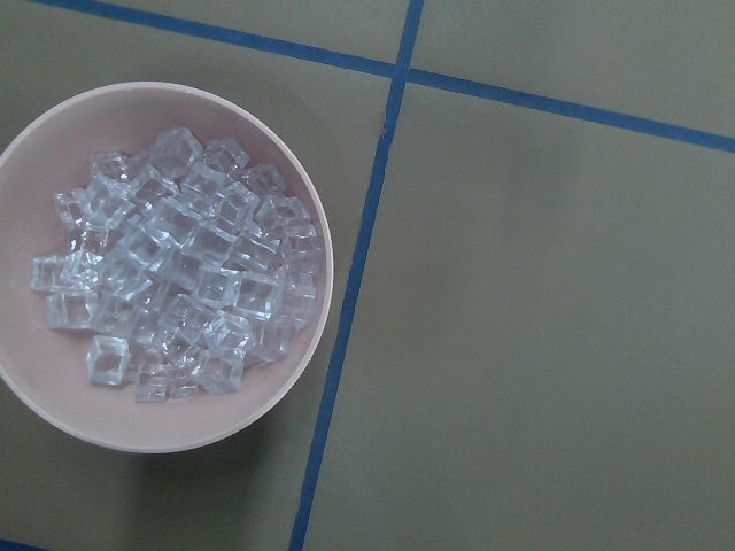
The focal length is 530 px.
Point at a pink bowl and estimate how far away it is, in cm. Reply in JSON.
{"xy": [121, 117], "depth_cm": 31.2}
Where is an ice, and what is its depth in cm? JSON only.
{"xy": [108, 356], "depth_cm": 34.0}
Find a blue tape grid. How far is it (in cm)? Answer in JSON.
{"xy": [399, 71], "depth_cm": 37.9}
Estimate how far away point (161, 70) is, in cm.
38.1
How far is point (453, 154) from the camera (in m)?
0.381
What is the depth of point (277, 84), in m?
0.380
